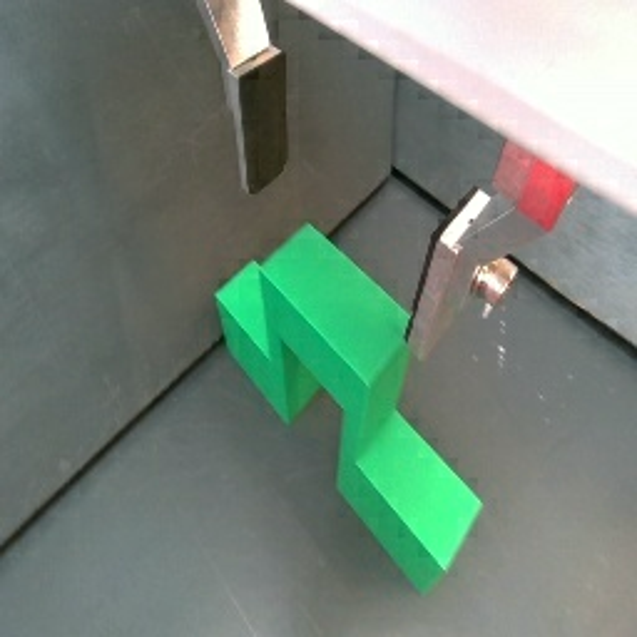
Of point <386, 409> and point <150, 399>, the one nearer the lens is point <386, 409>.
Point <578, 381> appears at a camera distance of 25 centimeters.
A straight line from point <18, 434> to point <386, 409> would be 19 centimeters long.
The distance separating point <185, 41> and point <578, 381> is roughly 30 centimeters.
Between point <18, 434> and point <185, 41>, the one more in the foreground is point <18, 434>.
